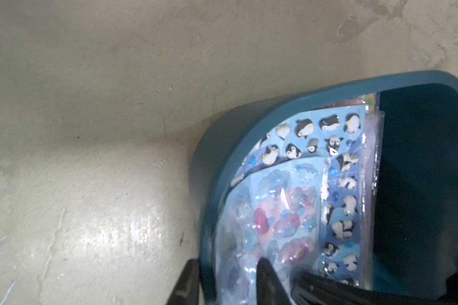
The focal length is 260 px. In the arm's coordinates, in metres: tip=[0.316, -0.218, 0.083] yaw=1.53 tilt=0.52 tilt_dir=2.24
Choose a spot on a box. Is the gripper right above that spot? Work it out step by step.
Box: at (417, 177)
Where the gripper would land: (221, 253)
Gap right in the image ≈ 0.147 m
Gap up in the image ≈ 0.004 m
Image right, in the arm's axes = (cos(yaw), sin(yaw)) = (cos(1.53), sin(1.53)) = (0.041, 0.999)
Image up, in the arm's axes = (-sin(yaw), cos(yaw)) = (-0.999, 0.041)
Move = gap right × image right + gap up × image up = 0.147 × (0.041, 0.999) + 0.004 × (-0.999, 0.041) = (0.002, 0.147) m
Target = tip + move = (0.316, -0.218) + (0.002, 0.147) = (0.318, -0.071) m
Distance to move = √(0.002² + 0.147²) = 0.147 m
Lined up (within 0.02 m)? 0.147 ≥ 0.02, so no
